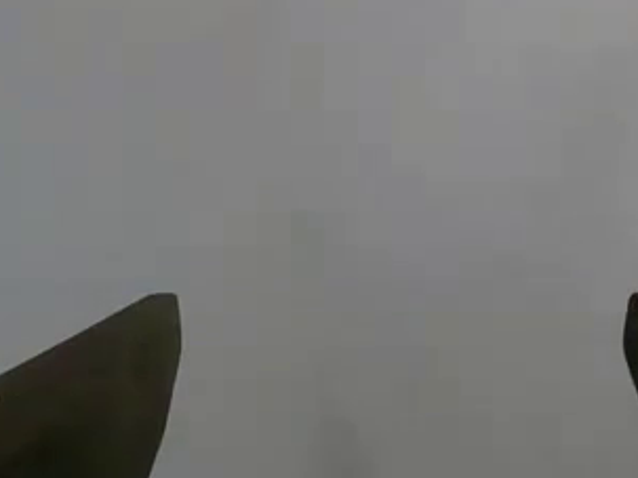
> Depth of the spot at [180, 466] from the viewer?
Looks like 17.2 centimeters.
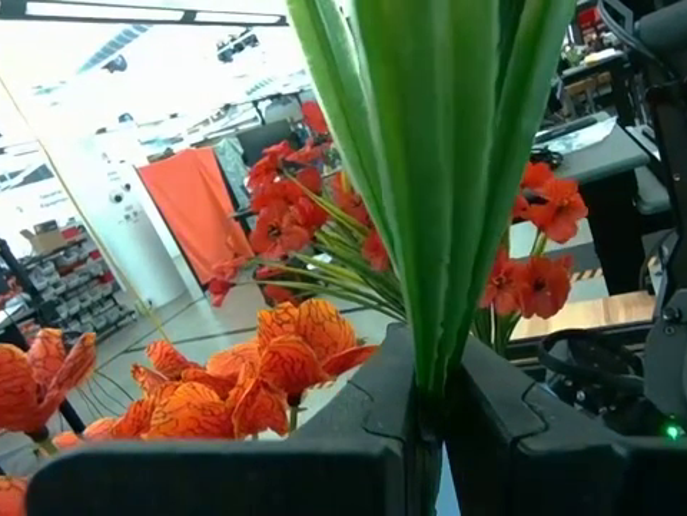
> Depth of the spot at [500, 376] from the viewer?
Looks like 7.5 centimeters.
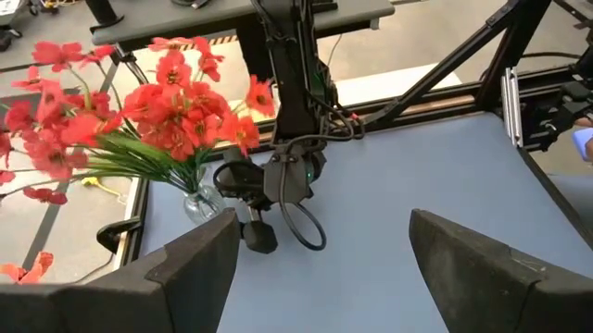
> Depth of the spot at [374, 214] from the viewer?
Looks like 52.4 centimeters.
